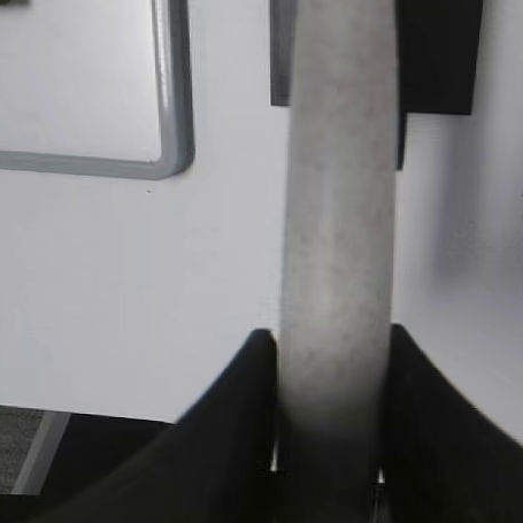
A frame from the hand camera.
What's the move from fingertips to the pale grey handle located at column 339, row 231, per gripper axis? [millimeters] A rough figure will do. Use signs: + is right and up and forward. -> (2, 41, -21)
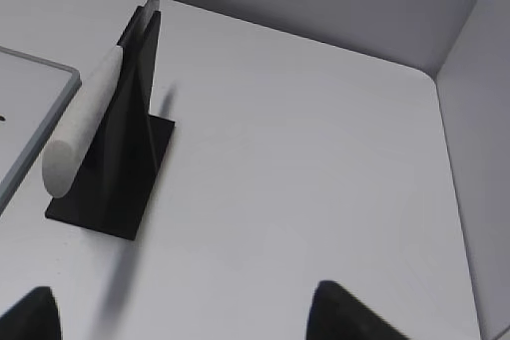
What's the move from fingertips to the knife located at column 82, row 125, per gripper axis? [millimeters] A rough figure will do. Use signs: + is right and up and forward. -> (-57, 7, 181)
